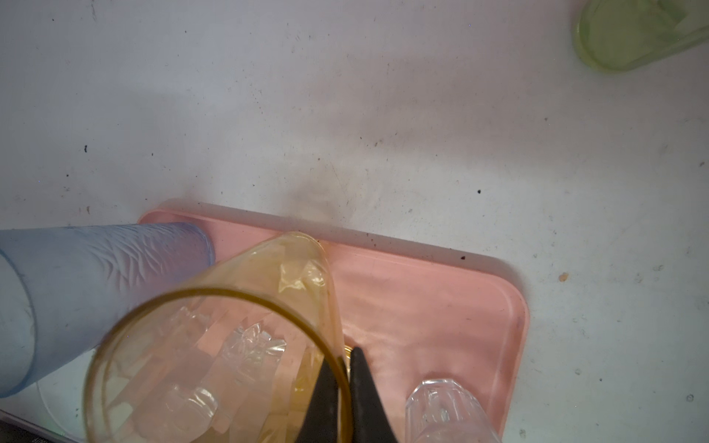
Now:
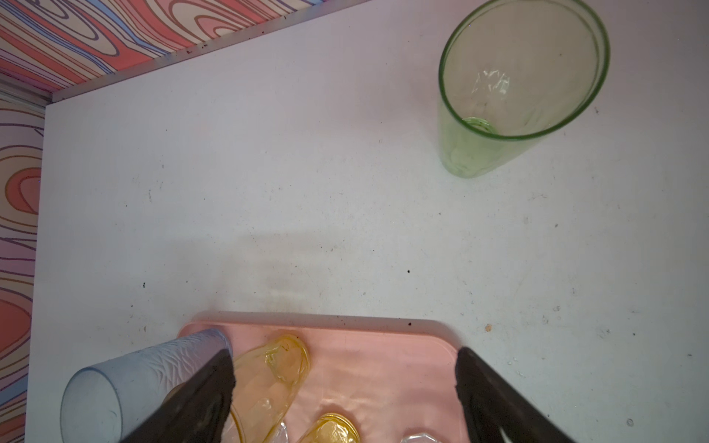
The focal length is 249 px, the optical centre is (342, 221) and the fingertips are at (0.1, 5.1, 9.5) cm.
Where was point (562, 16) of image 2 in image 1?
out of view
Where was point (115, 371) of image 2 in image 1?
[23, 249]
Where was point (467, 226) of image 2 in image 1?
[579, 144]
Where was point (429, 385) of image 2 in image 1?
[470, 330]
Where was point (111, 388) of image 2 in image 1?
[14, 272]
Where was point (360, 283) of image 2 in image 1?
[408, 196]
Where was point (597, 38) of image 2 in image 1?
out of view
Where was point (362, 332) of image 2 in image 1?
[399, 258]
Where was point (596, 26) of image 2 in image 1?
out of view
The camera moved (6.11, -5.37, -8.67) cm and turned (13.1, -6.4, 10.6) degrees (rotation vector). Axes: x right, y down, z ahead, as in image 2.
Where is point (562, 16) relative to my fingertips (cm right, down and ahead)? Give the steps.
Same point in image 1: out of view, so can't triangulate
Depth by eye ≈ 14.4 cm
Right of the camera ≈ 12.8 cm
Down from the camera ≈ -11.1 cm
Offset = (right, down, depth) - fingertips = (12.8, -11.1, 14.4) - (0.1, 5.1, 9.5) = (12.7, -16.2, 4.9) cm
Between the fingers? no
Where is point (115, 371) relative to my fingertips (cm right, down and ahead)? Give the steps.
Same point in image 1: (23, 249)
Lens distortion: small
With the camera's turn undone = (23, 249) rotated by (-13.1, 6.4, -10.6) degrees = (82, 356)
Shift in x = 82 - 115 = -33 px
Pixels from centre = 82 - 342 = -260 px
Depth = (focal length × move right - pixels from centre × move ahead) / shift = (249 × 6.11 - (-260) × (-8.67)) / (-33) = (1521.39 - 2254.2) / (-33) = -732.81 / (-33) = 22.2 cm
Right of the camera ≈ -20.3 cm
Down from the camera ≈ 12.7 cm
Offset = (right, down, depth) - fingertips = (-20.3, 12.7, 22.2) - (0.1, 5.1, 9.5) = (-20.4, 7.6, 12.7) cm
Between the fingers? no
